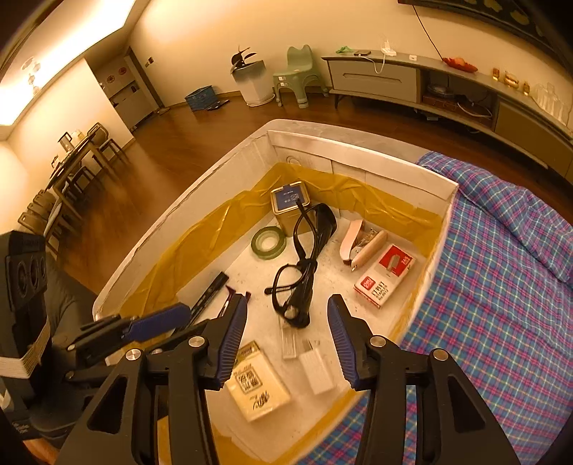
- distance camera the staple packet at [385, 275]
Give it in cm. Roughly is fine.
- 21 cm
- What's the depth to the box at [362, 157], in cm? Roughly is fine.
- 18 cm
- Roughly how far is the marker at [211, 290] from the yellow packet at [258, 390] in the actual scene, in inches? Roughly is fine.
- 6 in
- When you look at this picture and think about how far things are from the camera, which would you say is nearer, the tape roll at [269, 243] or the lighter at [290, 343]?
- the lighter
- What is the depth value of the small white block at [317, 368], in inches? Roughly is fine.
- 7 in
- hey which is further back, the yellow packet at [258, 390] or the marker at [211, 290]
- the marker
